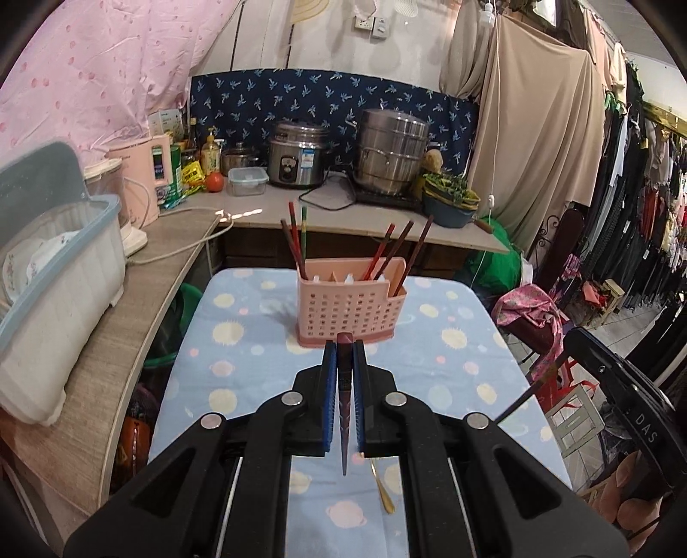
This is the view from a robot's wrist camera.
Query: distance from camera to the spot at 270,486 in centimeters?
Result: ~4.0 centimeters
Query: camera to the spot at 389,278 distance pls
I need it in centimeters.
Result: ~48.1 centimeters
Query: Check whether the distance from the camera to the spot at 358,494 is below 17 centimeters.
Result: No
